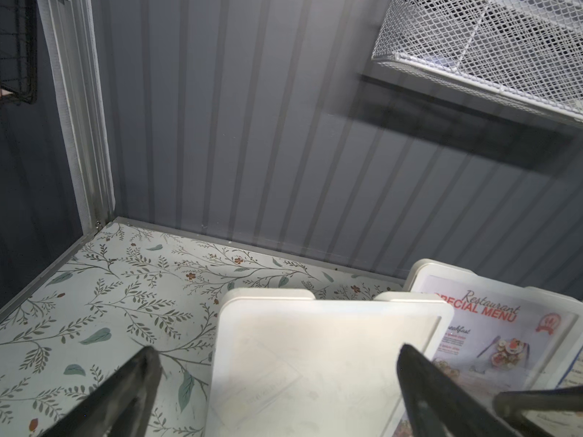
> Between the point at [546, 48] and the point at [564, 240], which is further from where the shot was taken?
The point at [564, 240].
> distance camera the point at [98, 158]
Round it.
41 cm.
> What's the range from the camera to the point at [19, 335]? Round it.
27 cm.
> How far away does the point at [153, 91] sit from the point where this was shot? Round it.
38 cm.
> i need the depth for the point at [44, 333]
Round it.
27 cm.
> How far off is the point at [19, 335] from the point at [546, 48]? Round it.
67 cm.
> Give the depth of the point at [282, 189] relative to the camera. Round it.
47 cm.
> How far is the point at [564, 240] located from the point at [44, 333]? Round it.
91 cm.
